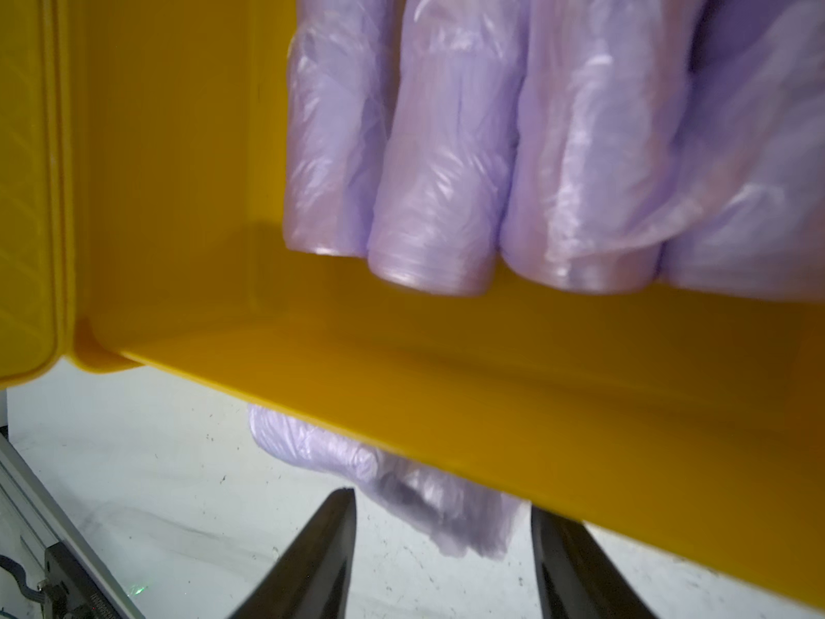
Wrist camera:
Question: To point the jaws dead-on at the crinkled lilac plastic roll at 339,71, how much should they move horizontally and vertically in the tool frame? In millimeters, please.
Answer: left: 29 mm, up: 100 mm

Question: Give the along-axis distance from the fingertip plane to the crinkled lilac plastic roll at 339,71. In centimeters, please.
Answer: approximately 4.8 cm

